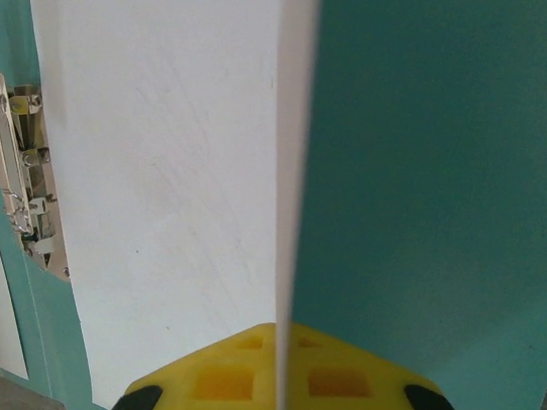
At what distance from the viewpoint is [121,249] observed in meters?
0.19

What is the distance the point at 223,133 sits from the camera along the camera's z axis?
0.464 feet

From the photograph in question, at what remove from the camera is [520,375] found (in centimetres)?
12.6

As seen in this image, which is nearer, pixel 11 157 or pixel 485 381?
pixel 485 381

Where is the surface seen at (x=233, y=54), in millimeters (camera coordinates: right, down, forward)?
(-13, -50, 130)

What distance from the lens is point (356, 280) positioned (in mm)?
140

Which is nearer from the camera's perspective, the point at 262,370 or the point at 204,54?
the point at 262,370

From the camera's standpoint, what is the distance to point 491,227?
4.50 inches

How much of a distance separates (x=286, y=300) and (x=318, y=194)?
0.05 metres

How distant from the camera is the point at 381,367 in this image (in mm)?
70

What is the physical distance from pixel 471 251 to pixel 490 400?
0.184 ft

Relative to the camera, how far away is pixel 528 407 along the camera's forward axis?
0.422 ft

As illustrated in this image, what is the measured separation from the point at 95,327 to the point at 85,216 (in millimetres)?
69

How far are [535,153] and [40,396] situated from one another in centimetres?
32.8

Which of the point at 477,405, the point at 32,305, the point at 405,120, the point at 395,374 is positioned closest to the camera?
the point at 395,374

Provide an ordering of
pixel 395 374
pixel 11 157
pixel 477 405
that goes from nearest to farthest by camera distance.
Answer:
pixel 395 374 < pixel 477 405 < pixel 11 157

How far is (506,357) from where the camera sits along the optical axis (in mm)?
126

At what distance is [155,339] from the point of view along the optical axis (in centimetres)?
19.9

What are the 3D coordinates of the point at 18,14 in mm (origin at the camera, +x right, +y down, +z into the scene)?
(-107, -80, 165)

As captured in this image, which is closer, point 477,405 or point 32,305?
point 477,405

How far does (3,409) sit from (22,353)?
0.09m

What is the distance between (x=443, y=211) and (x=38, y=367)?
0.893 ft

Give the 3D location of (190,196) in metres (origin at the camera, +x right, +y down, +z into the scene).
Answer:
(-0.033, -0.003, 0.158)
